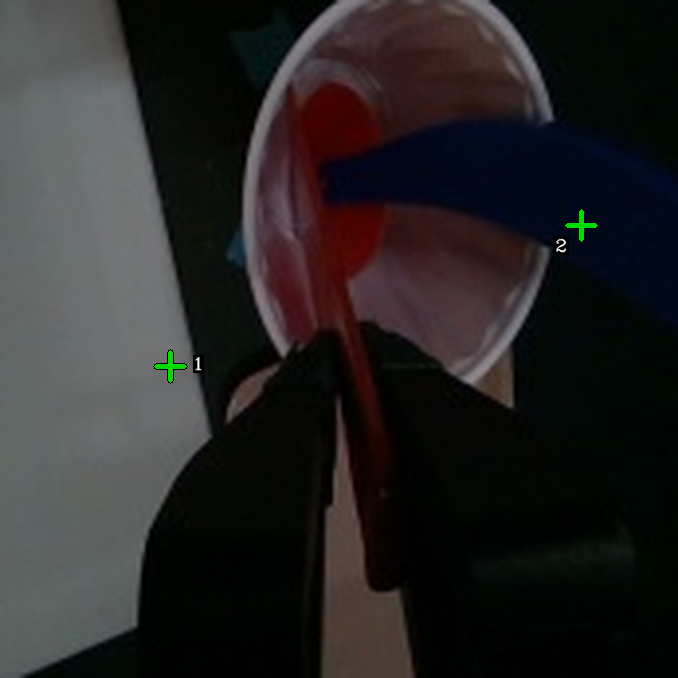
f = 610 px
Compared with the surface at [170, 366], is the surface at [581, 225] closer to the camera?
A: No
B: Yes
B
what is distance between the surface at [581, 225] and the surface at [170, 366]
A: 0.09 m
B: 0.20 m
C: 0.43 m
B
